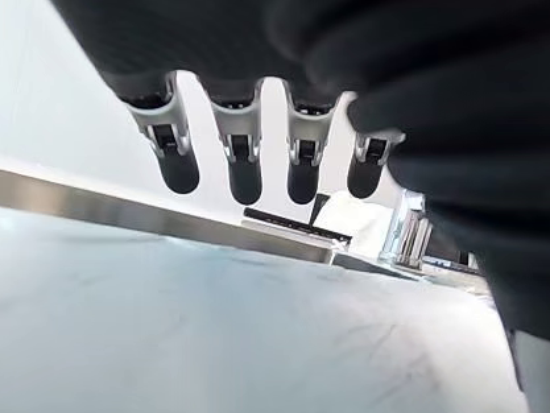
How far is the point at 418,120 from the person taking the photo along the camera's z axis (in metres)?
0.061

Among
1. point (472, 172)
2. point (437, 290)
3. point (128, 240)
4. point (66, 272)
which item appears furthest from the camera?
point (437, 290)

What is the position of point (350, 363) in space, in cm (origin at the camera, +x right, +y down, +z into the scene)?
(1.7, 3.5, 8.5)

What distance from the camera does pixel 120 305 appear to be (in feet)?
0.253

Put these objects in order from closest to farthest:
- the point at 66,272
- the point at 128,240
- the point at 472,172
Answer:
1. the point at 472,172
2. the point at 66,272
3. the point at 128,240

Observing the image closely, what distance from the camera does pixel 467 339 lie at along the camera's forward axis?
0.377 ft

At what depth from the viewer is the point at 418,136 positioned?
63 millimetres

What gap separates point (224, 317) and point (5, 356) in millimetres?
34

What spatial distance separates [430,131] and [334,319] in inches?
1.86

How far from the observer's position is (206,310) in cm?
8.1

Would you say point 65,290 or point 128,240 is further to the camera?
point 128,240

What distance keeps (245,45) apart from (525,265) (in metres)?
0.064

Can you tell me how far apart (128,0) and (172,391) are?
65mm

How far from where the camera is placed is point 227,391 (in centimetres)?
6.8

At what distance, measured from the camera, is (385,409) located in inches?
3.04

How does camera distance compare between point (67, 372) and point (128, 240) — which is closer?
point (67, 372)

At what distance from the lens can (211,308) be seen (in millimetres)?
82

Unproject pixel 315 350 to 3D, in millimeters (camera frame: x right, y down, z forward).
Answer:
(9, 31, 83)

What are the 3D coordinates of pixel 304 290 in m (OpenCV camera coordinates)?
(0.007, 0.021, 0.097)

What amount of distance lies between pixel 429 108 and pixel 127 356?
0.063m

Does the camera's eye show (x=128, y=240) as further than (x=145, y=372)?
Yes

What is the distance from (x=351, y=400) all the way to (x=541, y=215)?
0.050 m

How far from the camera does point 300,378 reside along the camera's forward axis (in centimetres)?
7.7
